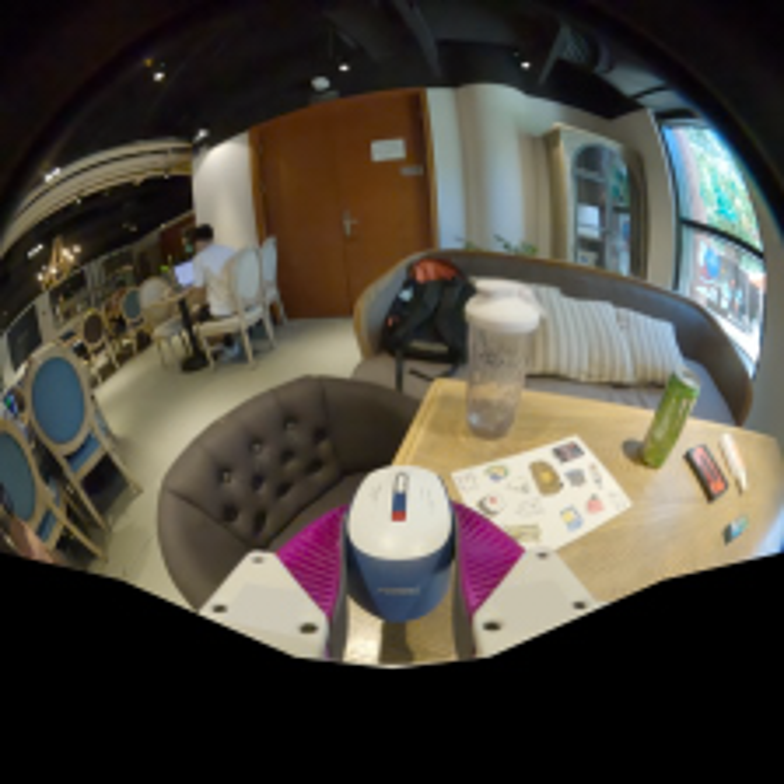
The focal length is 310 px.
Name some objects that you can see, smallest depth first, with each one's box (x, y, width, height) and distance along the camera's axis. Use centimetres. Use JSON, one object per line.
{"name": "clear plastic bottle", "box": [466, 280, 76, 158], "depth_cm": 32.8}
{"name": "white sticker sheet", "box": [452, 434, 178, 116], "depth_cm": 33.3}
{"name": "dark leather armchair", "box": [158, 378, 262, 231], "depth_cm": 64.6}
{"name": "striped cushion", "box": [528, 287, 109, 98], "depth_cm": 98.1}
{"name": "black backpack", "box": [382, 259, 94, 133], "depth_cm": 117.1}
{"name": "blue upholstered chair", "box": [196, 248, 77, 120], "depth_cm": 212.7}
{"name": "white sticker sheet", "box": [371, 140, 35, 21], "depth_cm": 227.3}
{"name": "blue upholstered chair", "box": [259, 234, 28, 88], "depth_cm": 250.2}

